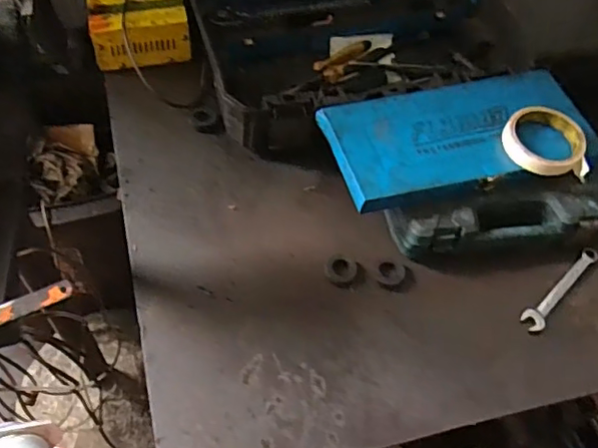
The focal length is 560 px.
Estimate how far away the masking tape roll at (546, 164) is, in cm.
67.4
